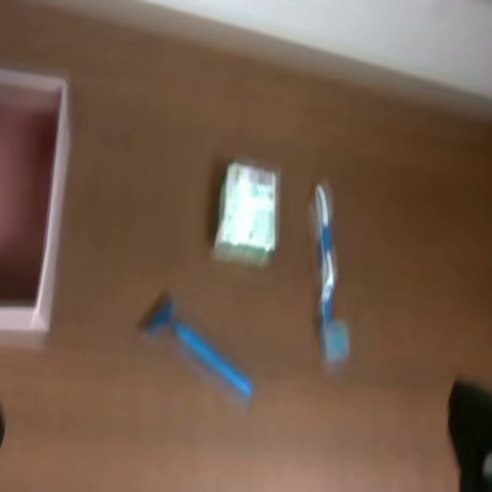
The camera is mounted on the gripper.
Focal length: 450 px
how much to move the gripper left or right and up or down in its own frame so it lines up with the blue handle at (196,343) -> Left: 0.7 in; down: 7.0 in
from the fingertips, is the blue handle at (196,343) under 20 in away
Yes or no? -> Yes
